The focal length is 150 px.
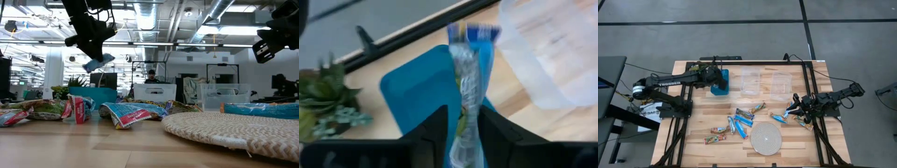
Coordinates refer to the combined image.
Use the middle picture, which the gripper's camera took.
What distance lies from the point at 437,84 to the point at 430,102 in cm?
3.4

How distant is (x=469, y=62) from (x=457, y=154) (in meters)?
0.061

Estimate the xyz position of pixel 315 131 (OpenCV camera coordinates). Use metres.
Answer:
(-0.180, 0.062, 0.201)

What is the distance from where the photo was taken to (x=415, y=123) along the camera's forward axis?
0.826 feet

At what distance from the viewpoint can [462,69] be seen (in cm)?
9.4

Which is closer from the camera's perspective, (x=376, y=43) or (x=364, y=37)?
(x=364, y=37)

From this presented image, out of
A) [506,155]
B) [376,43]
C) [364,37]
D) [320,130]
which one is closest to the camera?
[506,155]

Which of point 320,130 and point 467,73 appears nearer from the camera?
point 467,73

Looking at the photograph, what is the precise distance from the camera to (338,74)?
21.5 centimetres

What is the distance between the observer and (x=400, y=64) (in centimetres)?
30.6

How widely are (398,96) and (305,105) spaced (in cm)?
11.7

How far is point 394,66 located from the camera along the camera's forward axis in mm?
305

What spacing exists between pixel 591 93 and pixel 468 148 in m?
0.302

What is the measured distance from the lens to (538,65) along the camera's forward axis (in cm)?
29.3

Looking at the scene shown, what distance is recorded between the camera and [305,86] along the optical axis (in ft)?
0.613

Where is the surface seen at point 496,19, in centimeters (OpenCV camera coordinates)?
(10.2, -14.5, 33.0)

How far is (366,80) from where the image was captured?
299 millimetres

